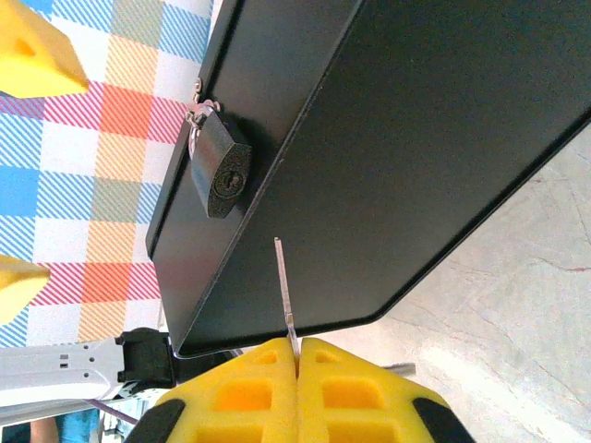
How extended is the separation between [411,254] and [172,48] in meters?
0.682

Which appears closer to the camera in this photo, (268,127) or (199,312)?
(268,127)

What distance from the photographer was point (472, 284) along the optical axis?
241 millimetres

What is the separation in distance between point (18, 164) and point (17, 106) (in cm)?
9.8

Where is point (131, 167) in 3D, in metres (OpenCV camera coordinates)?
(-0.320, -0.111, 0.725)

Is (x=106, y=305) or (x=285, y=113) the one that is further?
(x=106, y=305)

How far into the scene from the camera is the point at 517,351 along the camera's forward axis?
0.215m

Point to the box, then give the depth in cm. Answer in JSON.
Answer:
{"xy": [396, 130], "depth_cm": 13.3}

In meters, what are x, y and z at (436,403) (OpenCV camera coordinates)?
(0.024, 0.031, 0.061)

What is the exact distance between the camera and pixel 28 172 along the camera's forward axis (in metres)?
0.634

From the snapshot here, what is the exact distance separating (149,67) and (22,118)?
0.776 feet

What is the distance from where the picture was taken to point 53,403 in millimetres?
636

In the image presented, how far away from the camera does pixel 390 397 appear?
6.3 centimetres

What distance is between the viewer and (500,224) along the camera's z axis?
0.748ft

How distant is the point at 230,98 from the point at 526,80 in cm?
12.0

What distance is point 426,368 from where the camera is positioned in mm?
265

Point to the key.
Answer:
(284, 281)

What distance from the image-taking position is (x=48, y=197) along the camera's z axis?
66.0 centimetres

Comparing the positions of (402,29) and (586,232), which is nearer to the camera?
(402,29)
